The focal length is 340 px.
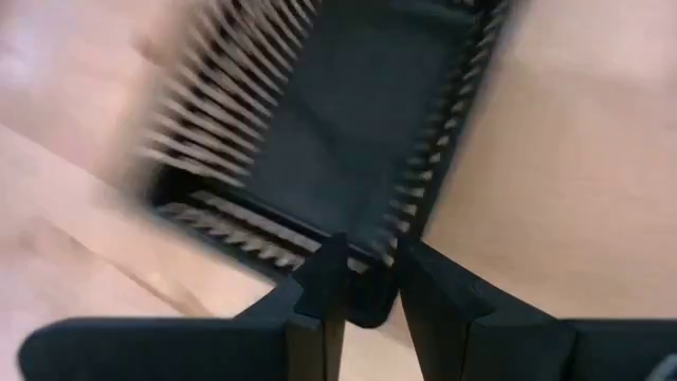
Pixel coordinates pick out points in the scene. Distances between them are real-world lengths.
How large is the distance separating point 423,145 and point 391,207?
33 millimetres

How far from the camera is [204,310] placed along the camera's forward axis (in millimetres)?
195

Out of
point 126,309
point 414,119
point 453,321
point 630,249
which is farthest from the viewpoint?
point 126,309

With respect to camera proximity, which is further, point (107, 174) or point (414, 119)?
point (107, 174)

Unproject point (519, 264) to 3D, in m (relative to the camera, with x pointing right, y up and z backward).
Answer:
(0.075, -0.030, -0.143)

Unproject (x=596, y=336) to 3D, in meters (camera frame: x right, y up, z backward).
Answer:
(0.026, -0.015, -0.035)

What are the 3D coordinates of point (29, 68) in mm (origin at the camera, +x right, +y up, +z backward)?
(-275, 111, -299)

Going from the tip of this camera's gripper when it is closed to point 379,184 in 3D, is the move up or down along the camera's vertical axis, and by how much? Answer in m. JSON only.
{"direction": "up", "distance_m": 0.024}

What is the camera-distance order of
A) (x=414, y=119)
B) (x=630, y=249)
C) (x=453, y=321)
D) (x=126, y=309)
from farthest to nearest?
(x=126, y=309), (x=414, y=119), (x=630, y=249), (x=453, y=321)

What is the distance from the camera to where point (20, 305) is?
25.2 centimetres

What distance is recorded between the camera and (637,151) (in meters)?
0.135

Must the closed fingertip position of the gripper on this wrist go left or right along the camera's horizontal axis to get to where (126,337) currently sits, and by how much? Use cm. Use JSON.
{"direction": "left", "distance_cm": 3.3}

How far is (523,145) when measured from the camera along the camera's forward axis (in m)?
0.149

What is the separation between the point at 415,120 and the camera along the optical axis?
0.549 ft

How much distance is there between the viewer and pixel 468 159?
0.514ft

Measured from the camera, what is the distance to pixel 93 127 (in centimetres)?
25.5

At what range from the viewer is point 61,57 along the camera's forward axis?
28.4 cm

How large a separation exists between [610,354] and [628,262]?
0.126 metres

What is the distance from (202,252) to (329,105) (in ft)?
0.371

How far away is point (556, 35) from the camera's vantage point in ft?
0.497

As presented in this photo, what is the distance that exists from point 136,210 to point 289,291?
0.201 metres

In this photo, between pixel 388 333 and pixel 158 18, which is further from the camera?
pixel 158 18

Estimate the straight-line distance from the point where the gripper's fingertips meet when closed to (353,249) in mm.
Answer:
58

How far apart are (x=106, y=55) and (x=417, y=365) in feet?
1.004

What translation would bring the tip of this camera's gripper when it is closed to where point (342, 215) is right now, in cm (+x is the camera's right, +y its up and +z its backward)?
(-1.0, 0.8, -6.3)

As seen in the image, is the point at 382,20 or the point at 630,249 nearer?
the point at 630,249

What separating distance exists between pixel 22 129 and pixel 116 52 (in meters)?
0.115
